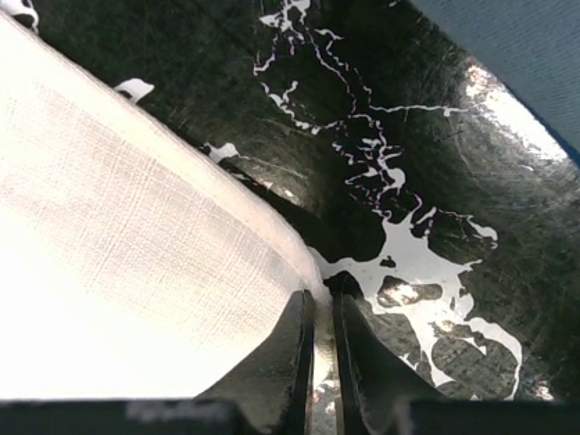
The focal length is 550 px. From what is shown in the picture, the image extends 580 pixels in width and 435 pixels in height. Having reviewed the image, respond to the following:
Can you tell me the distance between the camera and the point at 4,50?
13.9 cm

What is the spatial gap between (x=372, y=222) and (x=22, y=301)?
0.360 ft

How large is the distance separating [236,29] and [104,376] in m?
0.12

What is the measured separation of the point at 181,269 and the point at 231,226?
0.02 m

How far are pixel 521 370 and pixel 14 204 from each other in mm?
152

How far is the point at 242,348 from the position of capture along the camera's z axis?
0.17 meters

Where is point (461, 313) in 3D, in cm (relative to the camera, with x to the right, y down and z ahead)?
(4.8, 2.7, 14.9)

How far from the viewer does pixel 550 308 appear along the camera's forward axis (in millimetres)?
143

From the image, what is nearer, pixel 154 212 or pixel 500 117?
pixel 500 117

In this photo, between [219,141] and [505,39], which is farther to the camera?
[219,141]

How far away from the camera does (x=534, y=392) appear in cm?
15.6

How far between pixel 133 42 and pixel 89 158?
0.03 m

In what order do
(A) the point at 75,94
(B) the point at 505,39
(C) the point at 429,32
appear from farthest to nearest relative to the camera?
(A) the point at 75,94
(C) the point at 429,32
(B) the point at 505,39

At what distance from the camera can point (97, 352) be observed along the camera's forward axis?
0.574ft

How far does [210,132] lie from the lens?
14.0 cm

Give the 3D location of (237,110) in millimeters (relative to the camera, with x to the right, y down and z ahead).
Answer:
(-13, -26, 136)

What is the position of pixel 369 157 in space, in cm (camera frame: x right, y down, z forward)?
(2.0, -1.5, 13.5)

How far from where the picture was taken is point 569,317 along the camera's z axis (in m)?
0.14

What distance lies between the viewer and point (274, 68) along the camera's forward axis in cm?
13.0

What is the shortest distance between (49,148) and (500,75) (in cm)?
11.5

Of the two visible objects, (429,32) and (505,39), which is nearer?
(505,39)

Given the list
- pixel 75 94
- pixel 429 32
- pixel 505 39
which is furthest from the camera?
pixel 75 94

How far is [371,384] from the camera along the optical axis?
8.4 cm
